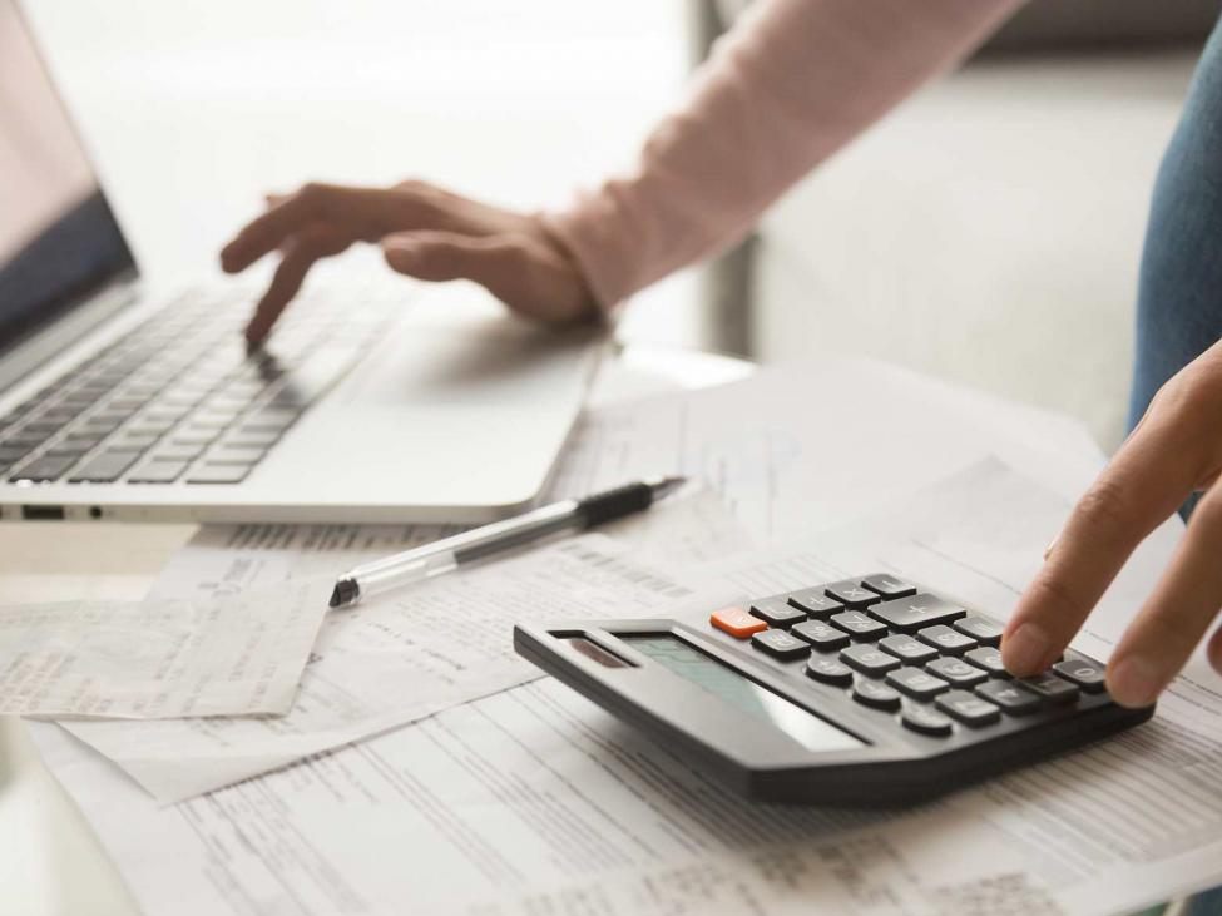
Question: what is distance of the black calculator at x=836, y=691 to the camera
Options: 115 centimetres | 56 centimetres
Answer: 56 centimetres

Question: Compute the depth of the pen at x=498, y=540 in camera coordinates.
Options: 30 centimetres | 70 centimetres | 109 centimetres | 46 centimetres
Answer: 70 centimetres

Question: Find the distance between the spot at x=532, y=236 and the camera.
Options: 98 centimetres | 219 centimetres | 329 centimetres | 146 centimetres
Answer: 98 centimetres

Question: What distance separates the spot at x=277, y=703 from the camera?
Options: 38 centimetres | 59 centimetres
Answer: 59 centimetres

